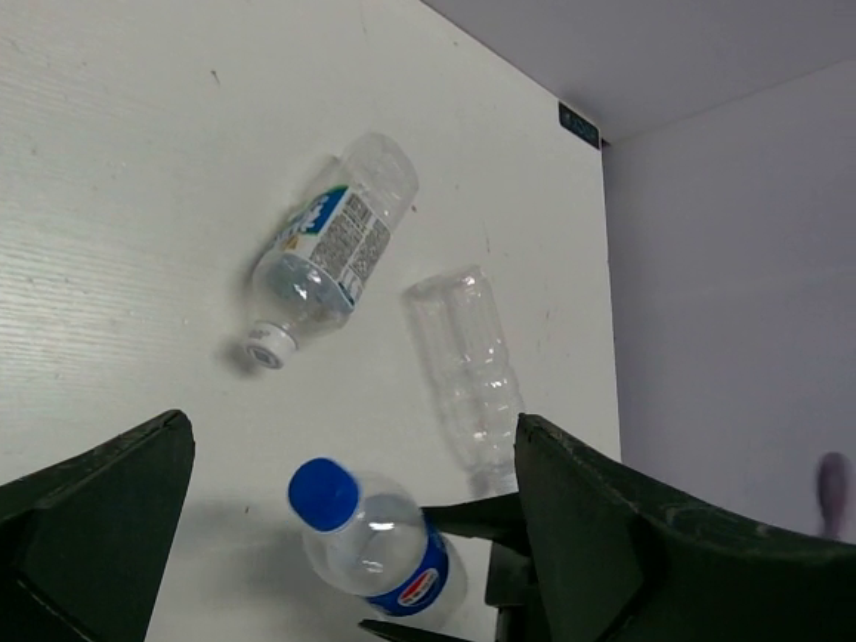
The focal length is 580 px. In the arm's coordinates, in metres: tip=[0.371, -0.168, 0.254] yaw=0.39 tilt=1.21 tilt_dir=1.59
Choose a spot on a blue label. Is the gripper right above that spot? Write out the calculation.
Blue label: at (417, 592)
Spot straight below the gripper: (61, 444)
Gap right in the picture: about 0.143 m
Gap up in the picture: about -0.077 m
Picture right, in the arm's axes = (cos(yaw), sin(yaw)) = (cos(0.39), sin(0.39)) = (0.925, 0.380)
Picture up, in the arm's axes = (-sin(yaw), cos(yaw)) = (-0.380, 0.925)
Move = gap right * picture right + gap up * picture up = 0.143 * (0.925, 0.380) + (-0.077) * (-0.380, 0.925) = (0.162, -0.017) m
Target = tip + move = (0.371, -0.168) + (0.162, -0.017) = (0.533, -0.185) m
Distance to move = sqrt(0.162^2 + (-0.017)^2) = 0.163 m
Lined up (within 0.02 m)? 0.163 >= 0.02, so no
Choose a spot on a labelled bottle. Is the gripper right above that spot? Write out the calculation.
Labelled bottle: at (309, 280)
Spot straight below the gripper: (61, 444)
Gap right in the picture: about 0.119 m
Gap up in the picture: about 0.106 m
Picture right, in the arm's axes = (cos(yaw), sin(yaw)) = (cos(0.39), sin(0.39)) = (0.925, 0.380)
Picture up, in the arm's axes = (-sin(yaw), cos(yaw)) = (-0.380, 0.925)
Move = gap right * picture right + gap up * picture up = 0.119 * (0.925, 0.380) + 0.106 * (-0.380, 0.925) = (0.070, 0.143) m
Target = tip + move = (0.371, -0.168) + (0.070, 0.143) = (0.441, -0.025) m
Distance to move = sqrt(0.070^2 + 0.143^2) = 0.159 m
Lined up (within 0.02 m)? 0.159 >= 0.02, so no
